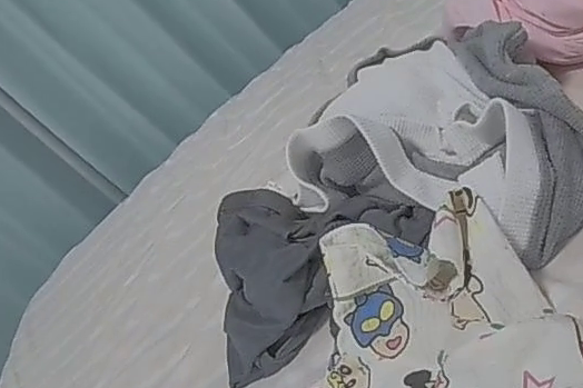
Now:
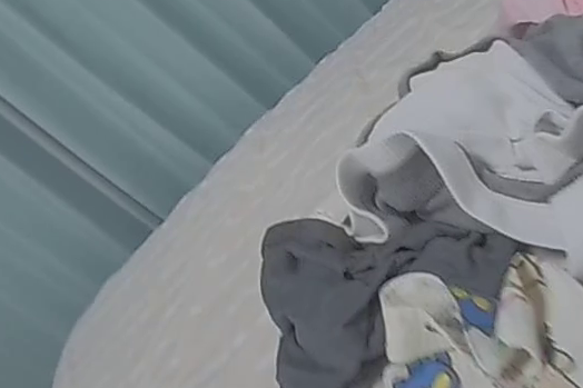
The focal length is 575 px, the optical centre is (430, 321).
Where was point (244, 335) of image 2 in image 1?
[197, 298]
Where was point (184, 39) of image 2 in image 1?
[156, 21]
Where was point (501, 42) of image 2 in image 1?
[440, 43]
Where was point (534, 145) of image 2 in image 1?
[455, 132]
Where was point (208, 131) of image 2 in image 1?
[175, 114]
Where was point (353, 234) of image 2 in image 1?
[298, 204]
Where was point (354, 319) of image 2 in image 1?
[294, 275]
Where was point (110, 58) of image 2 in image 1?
[84, 35]
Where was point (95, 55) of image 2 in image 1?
[69, 31]
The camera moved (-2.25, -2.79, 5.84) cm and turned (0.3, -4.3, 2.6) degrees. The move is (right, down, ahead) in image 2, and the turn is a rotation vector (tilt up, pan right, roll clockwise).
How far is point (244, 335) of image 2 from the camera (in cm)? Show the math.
Same point in image 1: (197, 298)
Lens distortion: too large to triangulate
Depth by eye: about 61.5 cm
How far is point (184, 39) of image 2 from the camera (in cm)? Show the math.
Same point in image 1: (156, 21)
Lens distortion: too large to triangulate
Depth by eye: about 120.3 cm
